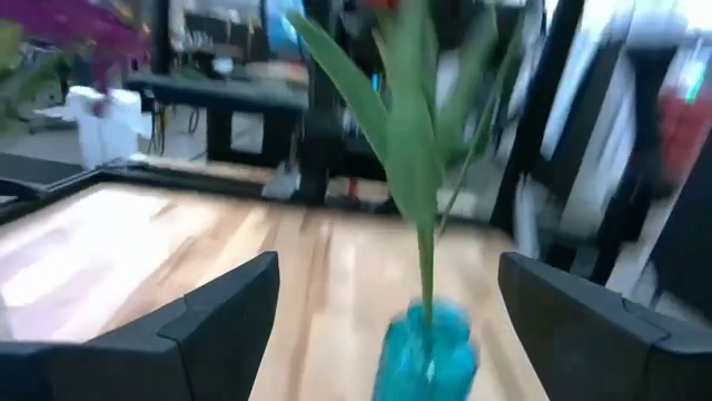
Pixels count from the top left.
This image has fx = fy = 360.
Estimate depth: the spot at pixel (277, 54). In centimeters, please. 93.5 centimeters
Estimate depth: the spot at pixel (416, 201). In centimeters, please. 16.8 centimeters
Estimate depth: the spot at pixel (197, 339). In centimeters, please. 6.3 centimeters
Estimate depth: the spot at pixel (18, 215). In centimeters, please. 47.2 centimeters
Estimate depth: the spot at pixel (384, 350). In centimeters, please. 20.5 centimeters
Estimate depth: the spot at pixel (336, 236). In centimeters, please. 58.0 centimeters
